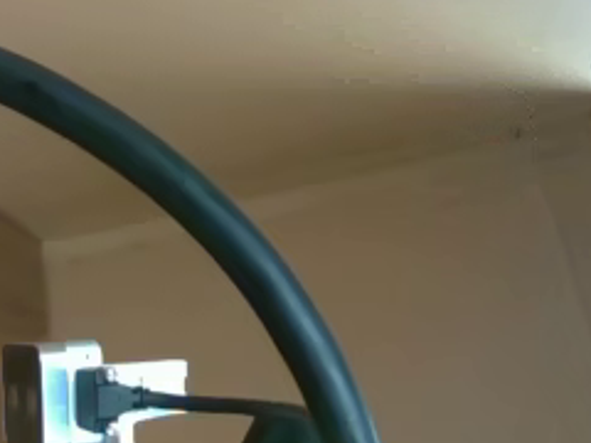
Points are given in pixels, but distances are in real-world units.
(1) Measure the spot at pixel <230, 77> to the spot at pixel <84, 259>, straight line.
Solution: 36.5 cm.
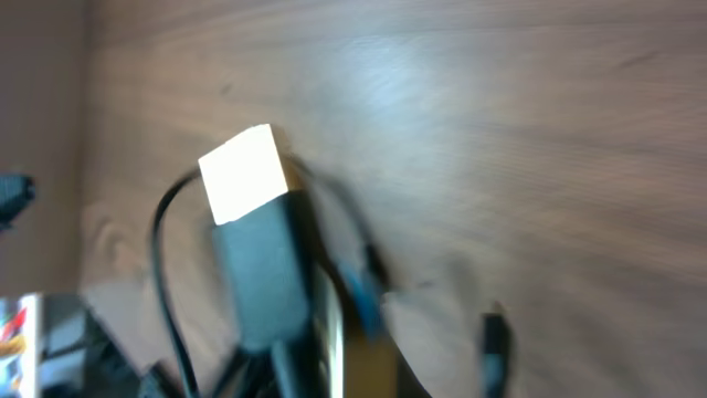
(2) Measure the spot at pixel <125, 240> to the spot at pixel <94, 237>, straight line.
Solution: 16.7 cm.
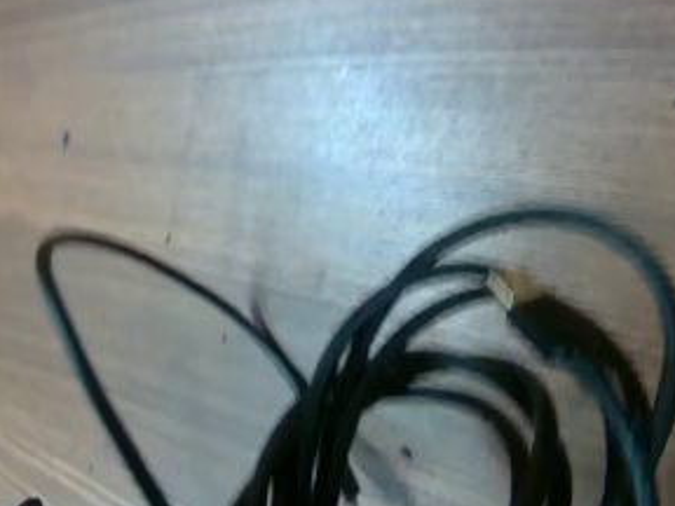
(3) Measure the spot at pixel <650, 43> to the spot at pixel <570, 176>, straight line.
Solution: 5.3 cm.
